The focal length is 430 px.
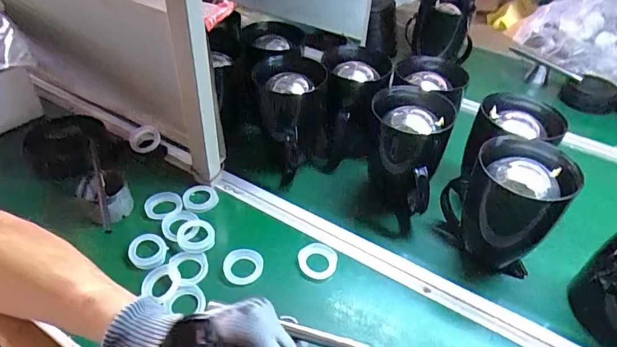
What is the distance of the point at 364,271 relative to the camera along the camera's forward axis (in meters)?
0.670

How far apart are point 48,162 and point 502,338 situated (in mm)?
887

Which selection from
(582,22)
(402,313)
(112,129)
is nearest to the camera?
(402,313)

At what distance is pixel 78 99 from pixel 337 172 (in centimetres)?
60.3

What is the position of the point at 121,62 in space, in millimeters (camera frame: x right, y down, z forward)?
(-349, -208, 795)

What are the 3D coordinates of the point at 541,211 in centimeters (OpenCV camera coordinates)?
(30.3, 4.9, 56.0)

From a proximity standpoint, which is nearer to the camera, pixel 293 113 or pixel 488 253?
pixel 488 253

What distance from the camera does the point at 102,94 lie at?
892 mm

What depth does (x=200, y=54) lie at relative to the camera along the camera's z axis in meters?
0.559

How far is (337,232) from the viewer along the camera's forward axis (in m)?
0.712

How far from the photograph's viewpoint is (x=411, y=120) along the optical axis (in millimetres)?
694

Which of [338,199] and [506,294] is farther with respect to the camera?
[338,199]

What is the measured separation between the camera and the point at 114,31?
771 mm

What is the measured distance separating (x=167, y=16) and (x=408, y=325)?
0.538m

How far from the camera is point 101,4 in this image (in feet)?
2.564

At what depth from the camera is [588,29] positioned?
1684mm

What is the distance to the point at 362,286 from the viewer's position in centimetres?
63.8

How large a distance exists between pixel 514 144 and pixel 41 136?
0.907 m

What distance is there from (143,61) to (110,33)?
0.124 meters

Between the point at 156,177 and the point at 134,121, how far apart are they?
0.478ft

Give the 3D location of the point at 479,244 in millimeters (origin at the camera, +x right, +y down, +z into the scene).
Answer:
(264, 110, 663)

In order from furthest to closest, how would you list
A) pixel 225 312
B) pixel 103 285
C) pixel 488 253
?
pixel 488 253
pixel 103 285
pixel 225 312
